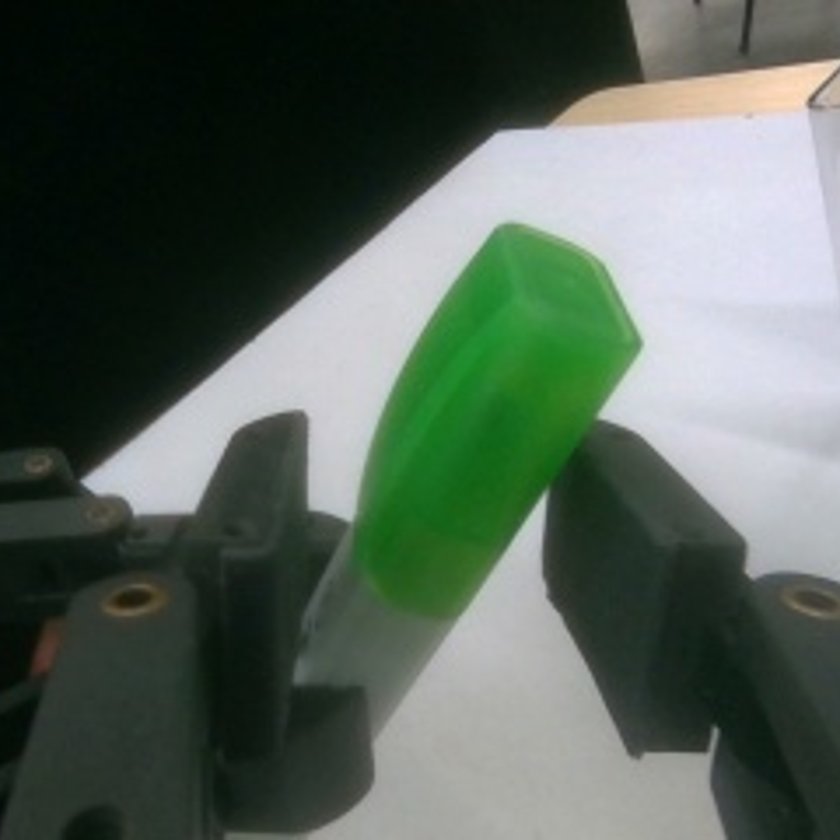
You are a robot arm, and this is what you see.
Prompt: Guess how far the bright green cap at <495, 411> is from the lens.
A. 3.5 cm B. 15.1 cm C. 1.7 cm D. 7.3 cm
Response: D

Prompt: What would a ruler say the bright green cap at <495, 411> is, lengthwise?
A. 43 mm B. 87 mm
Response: A

